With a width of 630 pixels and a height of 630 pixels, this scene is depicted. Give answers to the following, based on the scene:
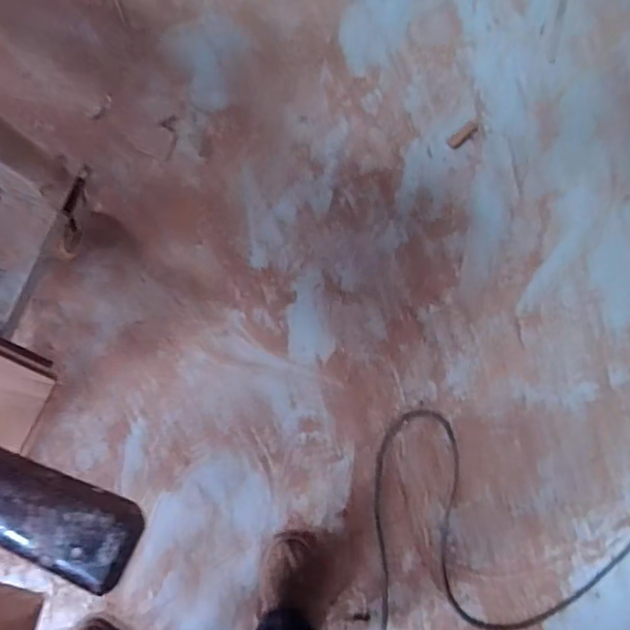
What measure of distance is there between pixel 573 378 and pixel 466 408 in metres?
0.228

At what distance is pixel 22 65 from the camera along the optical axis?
0.941 m

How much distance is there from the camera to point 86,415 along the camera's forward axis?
0.947 m

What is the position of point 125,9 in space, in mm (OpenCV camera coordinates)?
(-341, -549, 986)

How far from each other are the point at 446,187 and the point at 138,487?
0.781 metres

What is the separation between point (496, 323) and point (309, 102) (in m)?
0.544

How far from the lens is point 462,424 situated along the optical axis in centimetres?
104.3

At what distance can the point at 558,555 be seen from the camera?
1.045 metres

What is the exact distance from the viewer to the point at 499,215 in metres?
1.064

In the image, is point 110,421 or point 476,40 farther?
point 476,40

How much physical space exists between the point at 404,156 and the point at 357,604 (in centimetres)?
83.2

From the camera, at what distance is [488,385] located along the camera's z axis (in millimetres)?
1049

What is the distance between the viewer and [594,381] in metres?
1.083

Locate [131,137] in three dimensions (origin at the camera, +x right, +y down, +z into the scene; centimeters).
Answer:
(-31.9, -30.9, 95.4)

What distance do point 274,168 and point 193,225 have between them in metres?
0.180

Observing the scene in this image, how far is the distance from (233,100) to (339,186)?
0.805ft

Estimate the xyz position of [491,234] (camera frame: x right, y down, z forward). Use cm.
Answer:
(34.0, -15.6, 105.9)

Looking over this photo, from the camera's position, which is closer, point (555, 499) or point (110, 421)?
point (110, 421)

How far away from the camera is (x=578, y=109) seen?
109.0 centimetres

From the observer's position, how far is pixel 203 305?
979 mm
